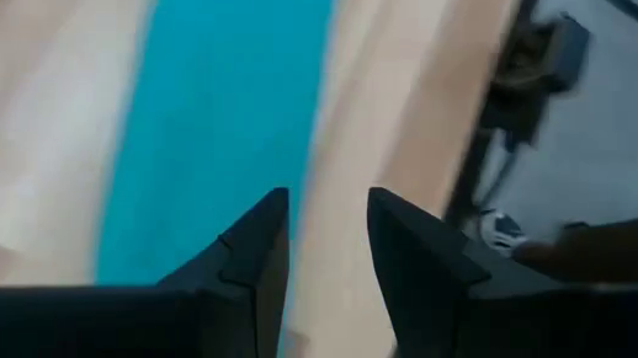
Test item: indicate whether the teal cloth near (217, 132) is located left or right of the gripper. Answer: It's left for the teal cloth near (217, 132).
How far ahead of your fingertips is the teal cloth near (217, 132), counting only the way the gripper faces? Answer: That'd be 0.124 m.
